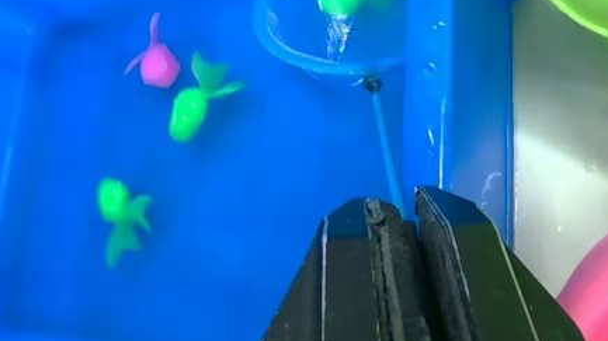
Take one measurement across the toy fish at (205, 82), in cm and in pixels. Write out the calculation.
True size ≈ 3.1 cm
Endpoints: (171, 116), (225, 64)
Size in pixels = √((225 − 171)² + (116 − 64)²) = 75 px
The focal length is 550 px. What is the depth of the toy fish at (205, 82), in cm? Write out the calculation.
Distance = focal length × true size / size in pixels = 550 × 3.1 / 75 = 22.7 cm
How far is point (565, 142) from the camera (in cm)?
16.5
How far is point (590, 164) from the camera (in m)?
0.161
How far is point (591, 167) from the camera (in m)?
0.160
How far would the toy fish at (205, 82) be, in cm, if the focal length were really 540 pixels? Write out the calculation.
Distance = focal length × true size / size in pixels = 540 × 3.1 / 75 = 22.3 cm
